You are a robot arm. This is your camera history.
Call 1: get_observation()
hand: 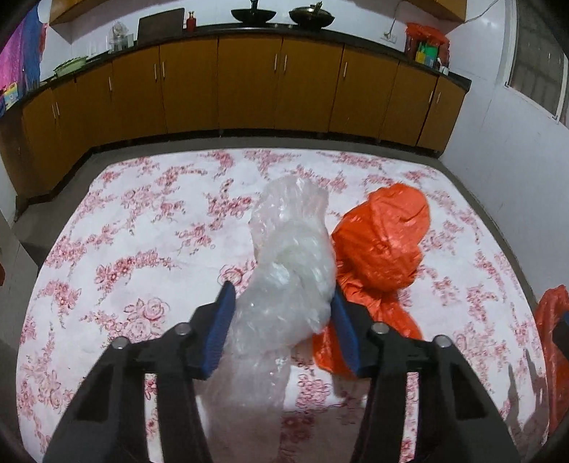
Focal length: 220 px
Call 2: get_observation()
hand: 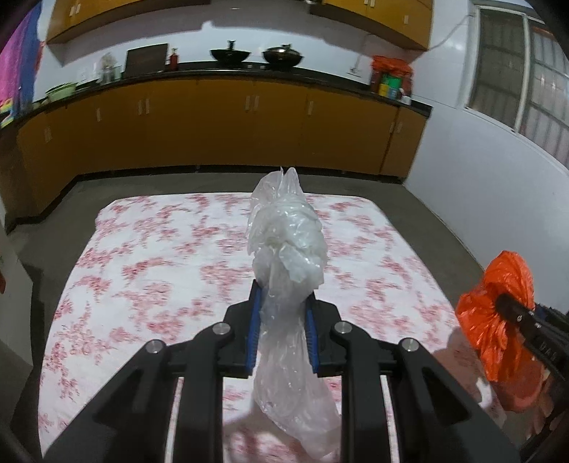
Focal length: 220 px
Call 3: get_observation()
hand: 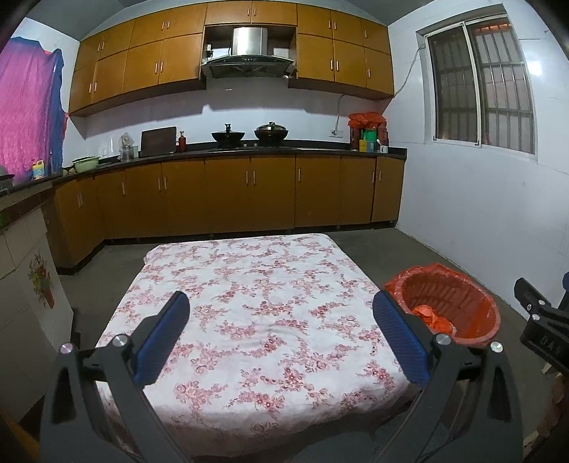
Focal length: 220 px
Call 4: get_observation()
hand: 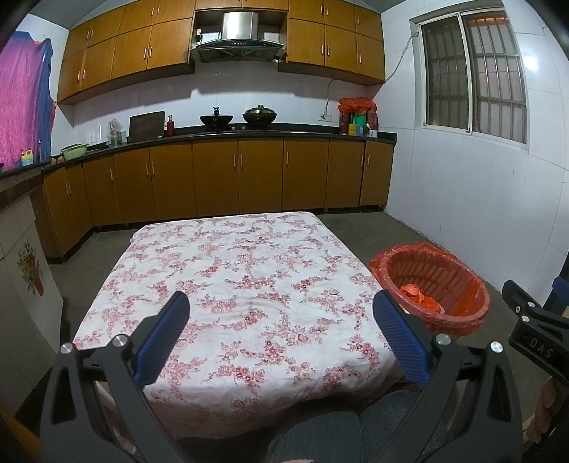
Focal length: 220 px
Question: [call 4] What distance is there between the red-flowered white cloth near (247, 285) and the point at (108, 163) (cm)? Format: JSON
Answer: {"estimate_cm": 190.3}

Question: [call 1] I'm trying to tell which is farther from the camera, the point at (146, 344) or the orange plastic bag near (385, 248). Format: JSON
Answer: {"estimate": "orange plastic bag near (385, 248)"}

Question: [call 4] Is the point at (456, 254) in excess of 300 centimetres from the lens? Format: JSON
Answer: {"estimate": false}

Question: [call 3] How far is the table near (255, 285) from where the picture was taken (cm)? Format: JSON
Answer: {"estimate_cm": 45.4}

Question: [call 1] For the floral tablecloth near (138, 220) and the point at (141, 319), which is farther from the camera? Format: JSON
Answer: {"estimate": "floral tablecloth near (138, 220)"}

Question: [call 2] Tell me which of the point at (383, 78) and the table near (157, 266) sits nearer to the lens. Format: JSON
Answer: {"estimate": "table near (157, 266)"}

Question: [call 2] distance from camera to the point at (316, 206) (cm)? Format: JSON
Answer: {"estimate_cm": 40.8}

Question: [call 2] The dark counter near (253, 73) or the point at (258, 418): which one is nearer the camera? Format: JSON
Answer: {"estimate": "point at (258, 418)"}

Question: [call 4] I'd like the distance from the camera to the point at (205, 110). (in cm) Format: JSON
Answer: {"estimate_cm": 192.6}

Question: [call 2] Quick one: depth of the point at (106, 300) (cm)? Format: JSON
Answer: {"estimate_cm": 19.3}

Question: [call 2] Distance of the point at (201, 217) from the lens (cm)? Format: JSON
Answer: {"estimate_cm": 34.1}

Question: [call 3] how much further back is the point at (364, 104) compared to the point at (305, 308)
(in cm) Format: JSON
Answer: {"estimate_cm": 183.6}

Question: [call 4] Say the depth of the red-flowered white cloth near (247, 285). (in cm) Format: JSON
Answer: {"estimate_cm": 38.4}

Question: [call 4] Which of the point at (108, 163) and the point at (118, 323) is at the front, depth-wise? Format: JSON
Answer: {"estimate": "point at (118, 323)"}

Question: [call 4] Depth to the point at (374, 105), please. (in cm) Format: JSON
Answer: {"estimate_cm": 209.5}

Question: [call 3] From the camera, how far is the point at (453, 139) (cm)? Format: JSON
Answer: {"estimate_cm": 149.0}

